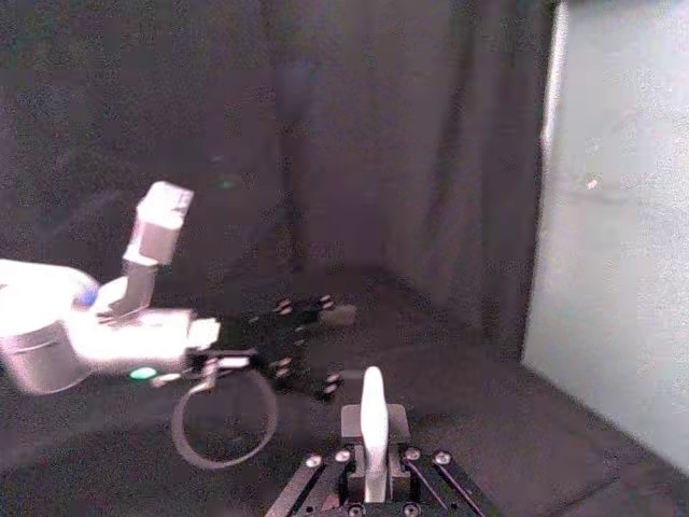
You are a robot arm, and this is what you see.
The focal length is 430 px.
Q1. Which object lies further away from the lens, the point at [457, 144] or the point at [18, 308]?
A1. the point at [457, 144]

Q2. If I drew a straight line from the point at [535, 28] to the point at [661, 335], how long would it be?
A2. approx. 555mm

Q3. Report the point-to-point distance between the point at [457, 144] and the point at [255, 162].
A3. approx. 384mm

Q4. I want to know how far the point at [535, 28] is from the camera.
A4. approx. 731mm

